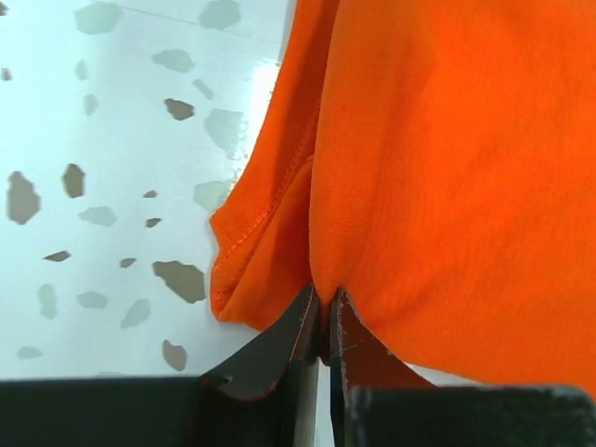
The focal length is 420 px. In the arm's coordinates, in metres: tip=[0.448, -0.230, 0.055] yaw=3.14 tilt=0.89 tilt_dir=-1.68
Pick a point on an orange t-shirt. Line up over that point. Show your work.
Orange t-shirt: pixel (466, 162)
Going straight down, the gripper lands at: (318, 286)
Gap right in the image ≈ 0.067 m
Gap up in the image ≈ 0.056 m
Image right, in the arm's axes = (cos(yaw), sin(yaw)) = (cos(3.14), sin(3.14)) = (-1.000, 0.002)
Image up, in the arm's axes = (-sin(yaw), cos(yaw)) = (-0.002, -1.000)
Move = gap right × image right + gap up × image up = 0.067 × (-1.000, 0.002) + 0.056 × (-0.002, -1.000) = (-0.067, -0.056) m
Goal = tip + move = (0.448, -0.230) + (-0.067, -0.056) = (0.381, -0.286) m
Length of the move = √((-0.067)² + (-0.056)²) = 0.087 m
Lined up already (within 0.02 m)? 0.087 ≥ 0.02, so no
